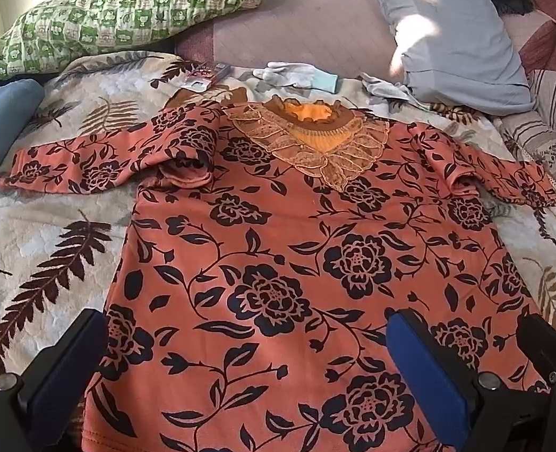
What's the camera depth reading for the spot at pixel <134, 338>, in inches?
roughly 9.9 inches
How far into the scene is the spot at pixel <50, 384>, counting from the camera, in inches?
roughly 2.5 inches
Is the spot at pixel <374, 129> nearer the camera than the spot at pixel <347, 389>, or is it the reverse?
the spot at pixel <347, 389>
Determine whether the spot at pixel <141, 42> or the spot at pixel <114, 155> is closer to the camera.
the spot at pixel <114, 155>
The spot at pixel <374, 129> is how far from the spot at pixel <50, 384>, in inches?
roughly 22.4 inches
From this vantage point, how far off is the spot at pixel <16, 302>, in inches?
roughly 9.8 inches
